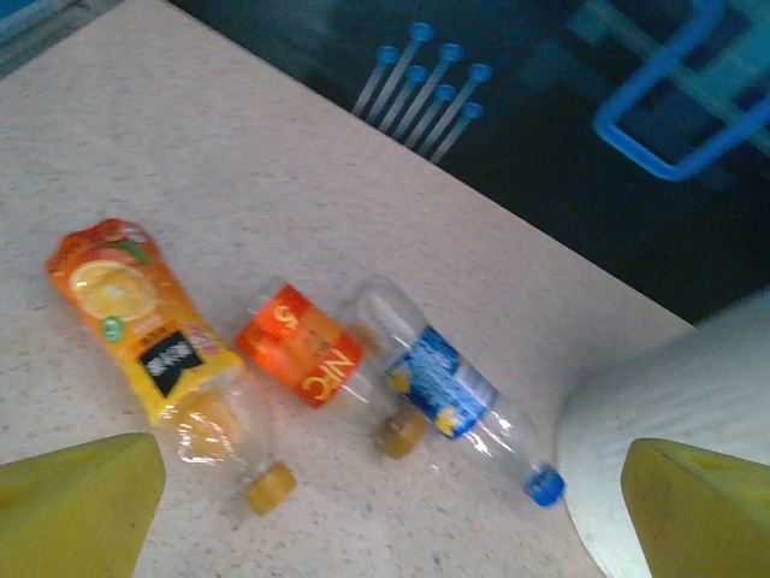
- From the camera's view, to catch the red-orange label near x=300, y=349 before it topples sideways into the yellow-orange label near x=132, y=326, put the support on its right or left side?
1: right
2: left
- 2
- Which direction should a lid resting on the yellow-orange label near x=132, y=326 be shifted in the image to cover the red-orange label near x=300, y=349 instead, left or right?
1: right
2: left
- 1
